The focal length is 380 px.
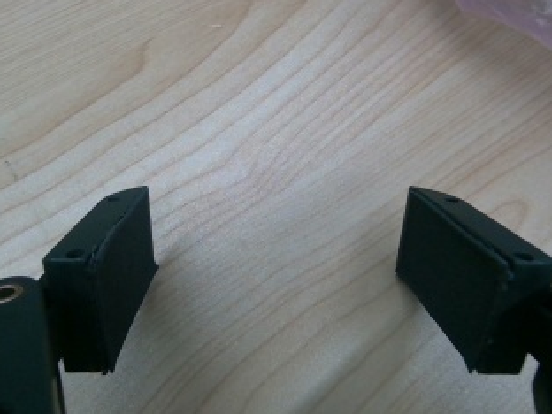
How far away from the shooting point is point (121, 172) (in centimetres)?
11.9

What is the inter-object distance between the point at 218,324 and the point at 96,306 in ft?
0.137

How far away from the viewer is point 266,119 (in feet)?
0.432

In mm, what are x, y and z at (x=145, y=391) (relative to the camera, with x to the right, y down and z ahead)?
(-32, 46, 92)

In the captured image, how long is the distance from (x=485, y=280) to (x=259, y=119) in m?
0.087

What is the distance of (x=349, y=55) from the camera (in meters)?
0.148

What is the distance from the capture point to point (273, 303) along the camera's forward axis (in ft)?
0.339

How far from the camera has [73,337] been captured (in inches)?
2.57

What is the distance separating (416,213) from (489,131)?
0.217 ft

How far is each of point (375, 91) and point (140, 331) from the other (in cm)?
11.1

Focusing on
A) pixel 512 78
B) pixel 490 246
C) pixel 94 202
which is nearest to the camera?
pixel 490 246

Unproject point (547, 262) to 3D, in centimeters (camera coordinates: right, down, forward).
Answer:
(4.5, 0.9, 6.7)

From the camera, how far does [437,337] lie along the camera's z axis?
0.102 metres

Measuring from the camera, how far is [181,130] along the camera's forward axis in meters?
0.128

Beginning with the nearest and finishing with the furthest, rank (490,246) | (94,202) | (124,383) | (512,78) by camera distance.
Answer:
(490,246), (124,383), (94,202), (512,78)

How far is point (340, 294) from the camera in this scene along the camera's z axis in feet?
0.347

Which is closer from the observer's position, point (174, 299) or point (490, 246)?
point (490, 246)

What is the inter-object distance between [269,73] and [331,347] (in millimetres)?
97

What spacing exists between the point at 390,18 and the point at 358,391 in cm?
13.9

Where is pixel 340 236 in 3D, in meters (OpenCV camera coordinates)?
(0.018, 0.008, 0.113)

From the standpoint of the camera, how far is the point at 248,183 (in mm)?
120

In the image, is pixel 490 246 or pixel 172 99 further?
pixel 172 99
